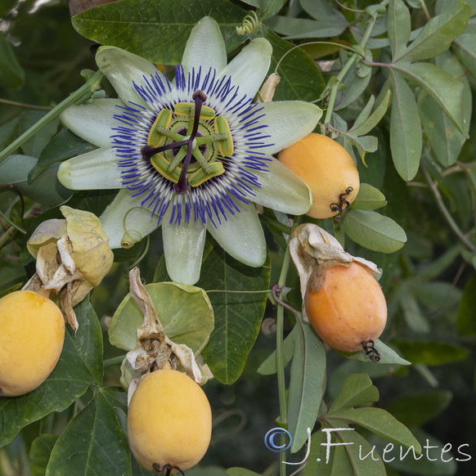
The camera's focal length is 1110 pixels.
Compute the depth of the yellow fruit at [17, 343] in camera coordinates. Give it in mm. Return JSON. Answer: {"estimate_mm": 399}
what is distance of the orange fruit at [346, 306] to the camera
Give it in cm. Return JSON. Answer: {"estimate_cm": 42.3}
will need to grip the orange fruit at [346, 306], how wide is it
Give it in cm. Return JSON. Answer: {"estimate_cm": 3.0}
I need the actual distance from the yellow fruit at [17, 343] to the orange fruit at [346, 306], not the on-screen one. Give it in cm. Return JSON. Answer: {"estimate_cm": 12.4}
